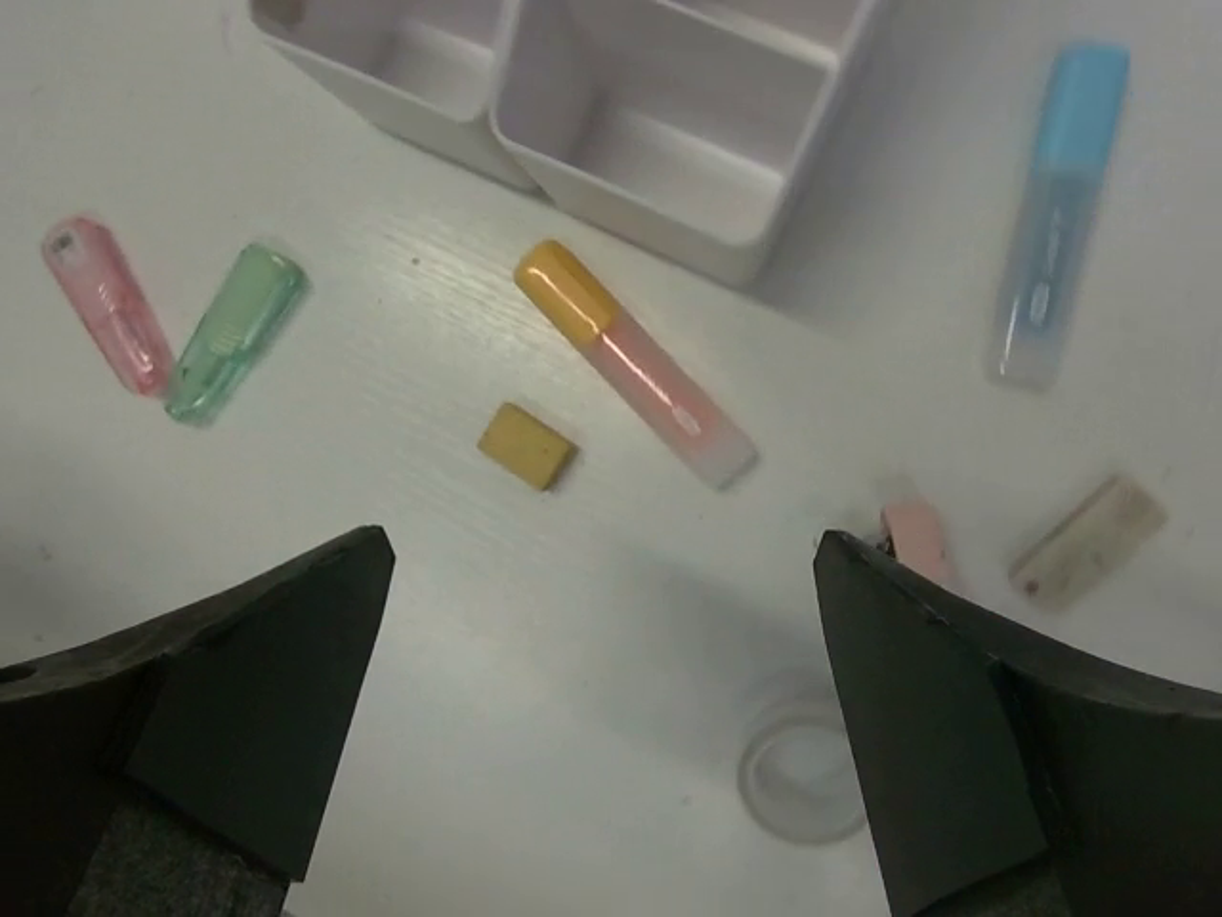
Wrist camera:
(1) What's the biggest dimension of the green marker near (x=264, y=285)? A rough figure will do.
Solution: Around 9 cm.
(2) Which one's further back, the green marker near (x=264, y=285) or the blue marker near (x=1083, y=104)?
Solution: The green marker.
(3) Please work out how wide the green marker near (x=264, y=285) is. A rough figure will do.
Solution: Around 3 cm.
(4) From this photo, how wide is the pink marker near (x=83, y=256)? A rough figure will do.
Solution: Around 3 cm.
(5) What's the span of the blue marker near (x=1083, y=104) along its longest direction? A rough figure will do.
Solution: Around 12 cm.
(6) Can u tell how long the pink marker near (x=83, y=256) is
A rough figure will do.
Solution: Around 8 cm.
